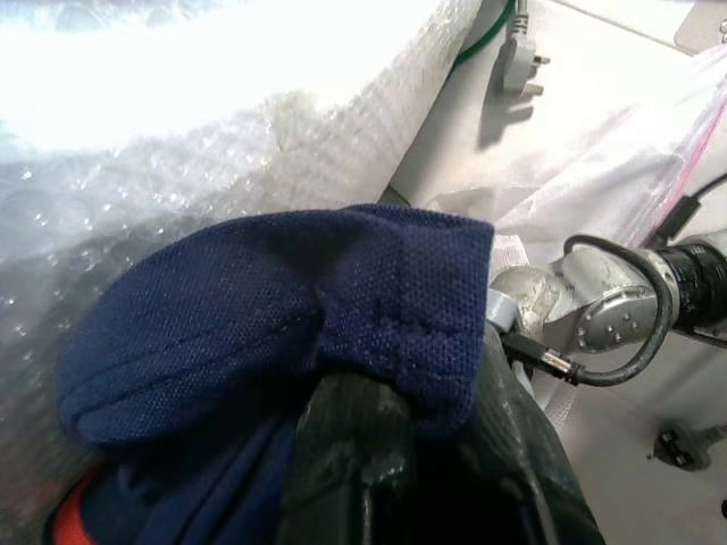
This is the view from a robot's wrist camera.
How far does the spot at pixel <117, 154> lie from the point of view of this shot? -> 9.4 centimeters
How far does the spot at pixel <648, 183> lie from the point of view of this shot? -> 35.4 centimeters
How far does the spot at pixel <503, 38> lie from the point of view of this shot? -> 41.0 centimeters
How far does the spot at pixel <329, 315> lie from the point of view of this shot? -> 7.2 centimeters
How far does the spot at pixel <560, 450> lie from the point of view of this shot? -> 6.2 centimeters
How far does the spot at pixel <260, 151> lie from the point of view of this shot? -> 12.5 centimeters
